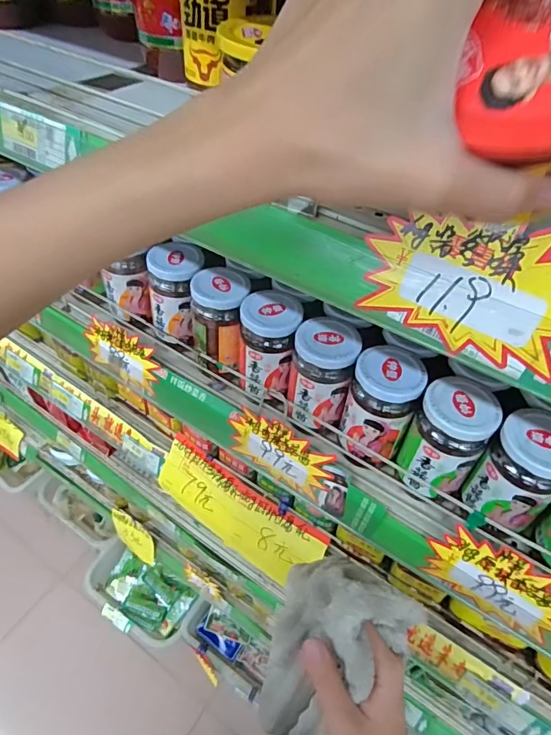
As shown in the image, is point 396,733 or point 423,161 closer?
point 423,161

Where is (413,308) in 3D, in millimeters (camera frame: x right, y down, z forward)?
(78, -33, 261)

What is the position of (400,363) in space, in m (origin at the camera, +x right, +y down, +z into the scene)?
(0.106, -0.004, 0.395)

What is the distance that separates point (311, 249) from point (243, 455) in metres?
0.265

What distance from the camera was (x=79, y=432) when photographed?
988 millimetres

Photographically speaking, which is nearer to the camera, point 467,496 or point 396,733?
point 396,733

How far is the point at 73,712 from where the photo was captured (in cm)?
131.5

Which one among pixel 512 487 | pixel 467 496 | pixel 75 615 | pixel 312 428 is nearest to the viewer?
pixel 512 487

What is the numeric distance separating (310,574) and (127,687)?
4.188 feet

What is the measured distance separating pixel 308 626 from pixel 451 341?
25.6 cm

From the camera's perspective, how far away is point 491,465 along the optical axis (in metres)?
0.371

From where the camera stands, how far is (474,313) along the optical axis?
0.245 meters

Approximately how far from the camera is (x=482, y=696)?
530mm

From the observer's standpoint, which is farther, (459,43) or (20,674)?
(20,674)

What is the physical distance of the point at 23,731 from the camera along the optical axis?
127.7cm

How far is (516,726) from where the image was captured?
0.522m

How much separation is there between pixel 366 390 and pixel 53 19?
0.581m

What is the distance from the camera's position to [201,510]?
680mm

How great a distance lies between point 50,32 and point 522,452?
2.262 feet

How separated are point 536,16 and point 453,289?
0.119m

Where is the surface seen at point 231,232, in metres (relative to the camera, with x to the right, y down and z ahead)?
(-0.029, -0.088, 0.304)

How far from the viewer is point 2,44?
44.8cm

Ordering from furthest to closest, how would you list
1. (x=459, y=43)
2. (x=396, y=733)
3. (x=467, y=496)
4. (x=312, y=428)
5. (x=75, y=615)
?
1. (x=75, y=615)
2. (x=312, y=428)
3. (x=467, y=496)
4. (x=396, y=733)
5. (x=459, y=43)
